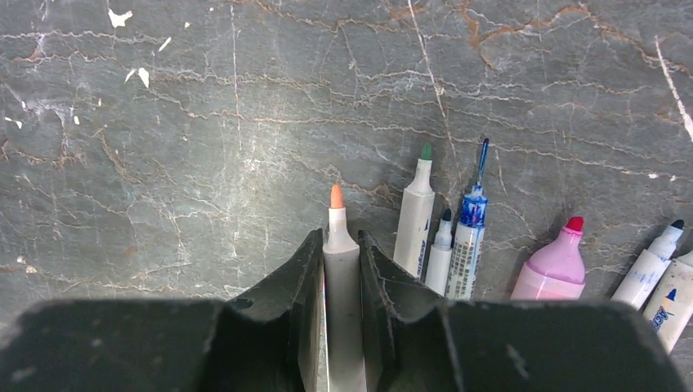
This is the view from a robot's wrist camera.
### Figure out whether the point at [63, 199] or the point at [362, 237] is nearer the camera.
point at [362, 237]

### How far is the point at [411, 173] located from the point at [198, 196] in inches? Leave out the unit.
3.9

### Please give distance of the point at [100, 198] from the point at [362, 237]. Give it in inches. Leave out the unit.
5.3

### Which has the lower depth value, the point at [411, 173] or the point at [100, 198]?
point at [411, 173]

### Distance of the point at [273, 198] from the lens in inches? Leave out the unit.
6.3

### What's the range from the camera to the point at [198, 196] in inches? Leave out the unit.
6.5

